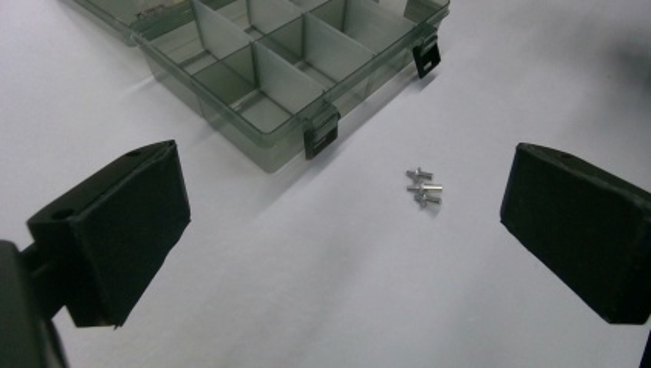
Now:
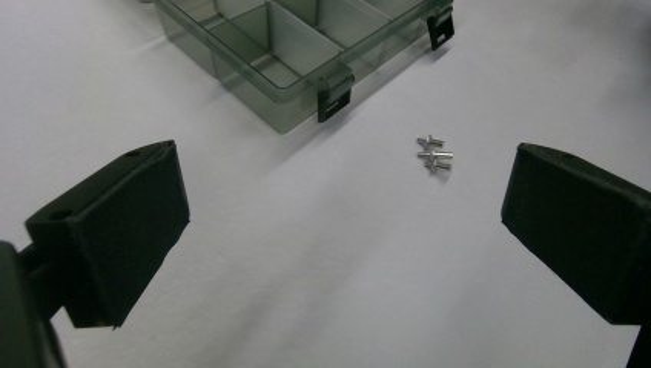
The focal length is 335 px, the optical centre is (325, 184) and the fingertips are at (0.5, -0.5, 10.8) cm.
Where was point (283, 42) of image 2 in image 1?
[268, 79]
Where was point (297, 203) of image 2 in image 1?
[286, 245]
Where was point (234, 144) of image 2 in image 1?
[222, 186]
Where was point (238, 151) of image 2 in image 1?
[226, 192]
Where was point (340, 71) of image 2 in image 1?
[324, 110]
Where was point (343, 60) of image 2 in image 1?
[328, 99]
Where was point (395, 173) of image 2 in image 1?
[385, 208]
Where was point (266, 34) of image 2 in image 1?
[252, 71]
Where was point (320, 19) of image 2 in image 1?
[306, 52]
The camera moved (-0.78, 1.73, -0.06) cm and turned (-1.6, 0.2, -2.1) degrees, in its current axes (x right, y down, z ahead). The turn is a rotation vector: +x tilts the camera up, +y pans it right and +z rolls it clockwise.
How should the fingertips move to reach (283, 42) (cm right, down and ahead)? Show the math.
In image 1: (268, 79)
Lens distortion: small
With the camera's turn undone = (268, 79) rotated by (1.6, -0.2, 2.1) degrees = (270, 67)
Parallax in y = 67 - 42 = 25 px
Pixels from centre = 67 - 184 = -117 px
Depth = (focal length × move down - pixels from centre × move ahead) / parallax = (335 × 1.73 - (-117) × (-0.06)) / 25 = (579.55 - 7.02) / 25 = 572.53 / 25 = 22.9 cm
Right of the camera = (x - centre x) × depth / focal length = (283 - 325) × 22.9 / 335 = -2.9 cm
Down from the camera = (y - centre y) × depth / focal length = (42 - 184) × 22.9 / 335 = -9.7 cm
From the fingertips = (right, down, depth) - fingertips = (-2.9, -9.7, 22.9) - (0.5, -0.5, 10.8) = (-3.4, -9.2, 12.1) cm
Is that point where the fingertips would close? no
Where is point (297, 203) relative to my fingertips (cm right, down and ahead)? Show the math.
In image 1: (286, 245)
Lens distortion: small
With the camera's turn undone = (286, 245) rotated by (1.6, -0.2, 2.1) degrees = (283, 234)
Parallax in y = 234 - 203 = 31 px
Pixels from centre = 234 - 184 = 50 px
Depth = (focal length × move down - pixels from centre × move ahead) / parallax = (335 × 1.73 - 50 × (-0.06)) / 31 = (579.55 - (-3)) / 31 = 582.55 / 31 = 18.8 cm
Right of the camera = (x - centre x) × depth / focal length = (297 - 325) × 18.8 / 335 = -1.6 cm
Down from the camera = (y - centre y) × depth / focal length = (203 - 184) × 18.8 / 335 = 1.1 cm
From the fingertips = (right, down, depth) - fingertips = (-1.6, 1.1, 18.8) - (0.5, -0.5, 10.8) = (-2.1, 1.6, 8.0) cm
Is that point where the fingertips would close? no
